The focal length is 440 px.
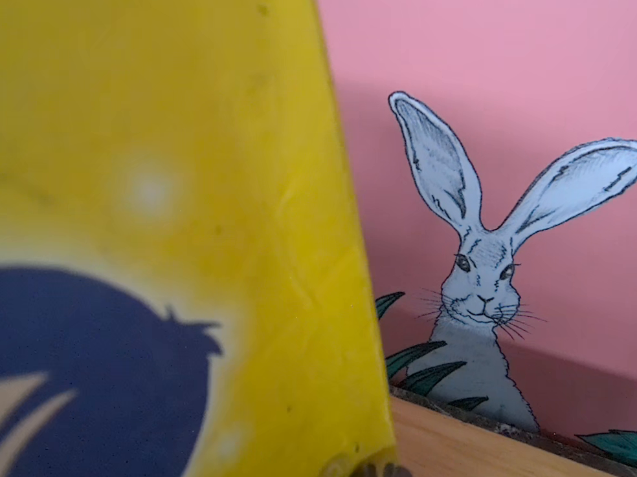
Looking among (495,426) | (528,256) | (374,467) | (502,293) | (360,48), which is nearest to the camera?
(374,467)

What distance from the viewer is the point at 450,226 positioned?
33.0 cm

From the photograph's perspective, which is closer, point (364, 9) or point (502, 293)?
point (364, 9)

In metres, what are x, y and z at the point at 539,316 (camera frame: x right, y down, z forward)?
(0.183, 0.061, 0.338)

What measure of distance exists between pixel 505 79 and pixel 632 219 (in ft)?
0.401

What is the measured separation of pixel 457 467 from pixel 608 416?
27.4cm

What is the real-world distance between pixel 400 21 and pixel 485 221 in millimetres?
144

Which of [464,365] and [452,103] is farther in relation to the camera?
[464,365]

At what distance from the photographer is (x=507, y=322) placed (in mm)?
356

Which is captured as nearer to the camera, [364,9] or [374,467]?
[374,467]

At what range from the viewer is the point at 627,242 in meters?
0.273

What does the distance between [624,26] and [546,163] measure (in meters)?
0.083

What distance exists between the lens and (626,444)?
1.211 ft

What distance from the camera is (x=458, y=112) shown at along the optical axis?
27.9cm

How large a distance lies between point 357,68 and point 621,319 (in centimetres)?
26.3

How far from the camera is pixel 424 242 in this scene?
35.0cm

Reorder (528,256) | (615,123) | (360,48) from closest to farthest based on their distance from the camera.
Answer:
(615,123) < (360,48) < (528,256)

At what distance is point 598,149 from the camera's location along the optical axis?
9.88 inches

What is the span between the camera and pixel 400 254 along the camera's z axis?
368 millimetres

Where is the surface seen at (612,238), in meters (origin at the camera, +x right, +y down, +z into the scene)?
(0.203, 0.001, 0.277)

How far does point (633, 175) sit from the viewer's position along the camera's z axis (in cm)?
24.9

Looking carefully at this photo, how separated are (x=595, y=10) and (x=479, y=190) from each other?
12.3cm

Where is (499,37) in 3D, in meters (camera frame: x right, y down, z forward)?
(0.106, -0.110, 0.244)
